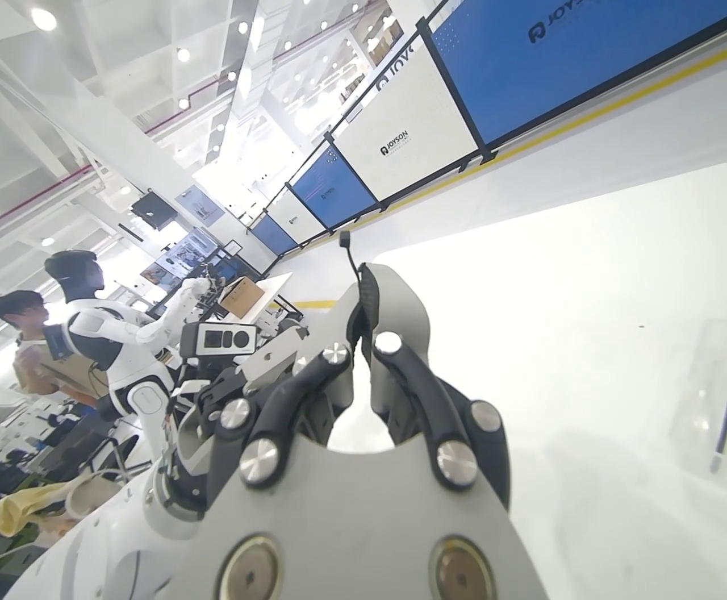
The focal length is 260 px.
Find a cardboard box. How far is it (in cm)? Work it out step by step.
Pixel: (241, 294)
Edge pixels: (226, 310), (253, 282)
Apparent span = √((253 - 226)² + (310 - 282)²) = 39 px
True span ≈ 23.3 cm
Distance = focal length · true span / apparent span = 260 · 23.3 / 39 = 155.3 cm
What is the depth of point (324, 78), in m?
4.83
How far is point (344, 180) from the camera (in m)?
3.23
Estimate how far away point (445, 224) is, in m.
1.96
